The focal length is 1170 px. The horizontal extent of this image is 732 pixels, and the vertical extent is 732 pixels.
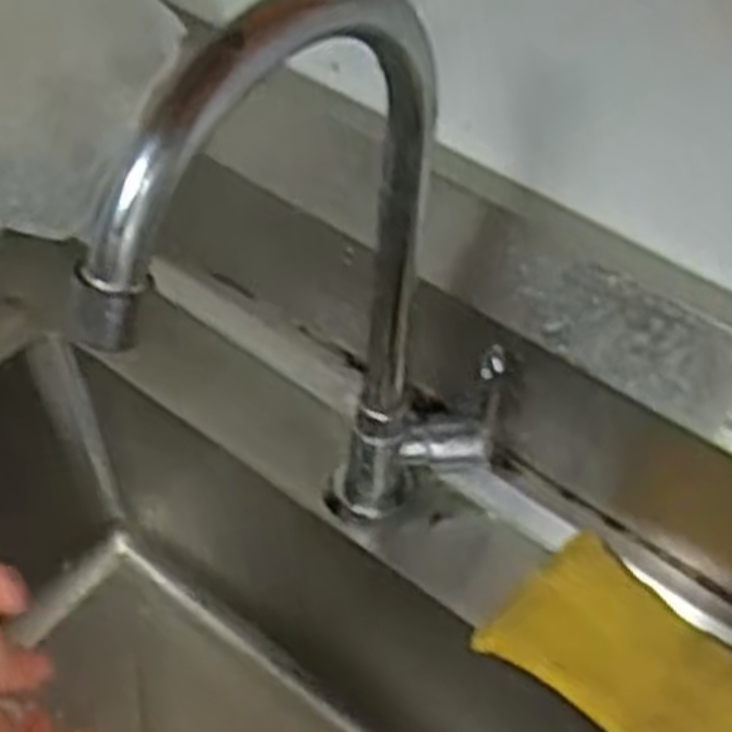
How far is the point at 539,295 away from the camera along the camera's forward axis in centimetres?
49.9

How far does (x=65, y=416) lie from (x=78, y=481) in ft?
0.198

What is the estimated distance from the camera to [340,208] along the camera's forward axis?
0.610 metres

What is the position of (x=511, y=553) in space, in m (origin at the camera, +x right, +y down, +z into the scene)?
(0.074, 0.095, 0.595)

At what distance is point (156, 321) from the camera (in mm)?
642

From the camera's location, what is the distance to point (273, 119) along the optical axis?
554mm

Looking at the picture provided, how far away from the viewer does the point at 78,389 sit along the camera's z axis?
675 mm

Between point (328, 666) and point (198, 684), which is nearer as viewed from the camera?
point (328, 666)

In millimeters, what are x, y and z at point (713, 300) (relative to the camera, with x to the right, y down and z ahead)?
(131, -23, 466)

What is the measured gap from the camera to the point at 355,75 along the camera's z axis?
55.9 centimetres

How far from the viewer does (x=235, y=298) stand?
2.113ft

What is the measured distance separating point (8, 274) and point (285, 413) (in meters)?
0.181

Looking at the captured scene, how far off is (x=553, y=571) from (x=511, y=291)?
129 mm

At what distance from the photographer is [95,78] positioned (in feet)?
1.746

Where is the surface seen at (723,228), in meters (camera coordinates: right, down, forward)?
(0.149, -0.055, 0.517)

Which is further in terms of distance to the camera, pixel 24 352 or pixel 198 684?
pixel 198 684

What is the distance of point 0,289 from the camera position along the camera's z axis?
65.3cm

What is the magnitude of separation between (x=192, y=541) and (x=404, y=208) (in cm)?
36.3

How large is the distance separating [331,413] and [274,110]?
0.151m

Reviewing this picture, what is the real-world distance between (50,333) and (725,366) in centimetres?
35.1

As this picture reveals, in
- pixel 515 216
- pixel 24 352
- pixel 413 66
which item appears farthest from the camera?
pixel 24 352

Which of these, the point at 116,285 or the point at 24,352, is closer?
the point at 116,285

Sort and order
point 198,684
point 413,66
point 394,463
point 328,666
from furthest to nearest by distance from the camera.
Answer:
point 198,684, point 328,666, point 394,463, point 413,66
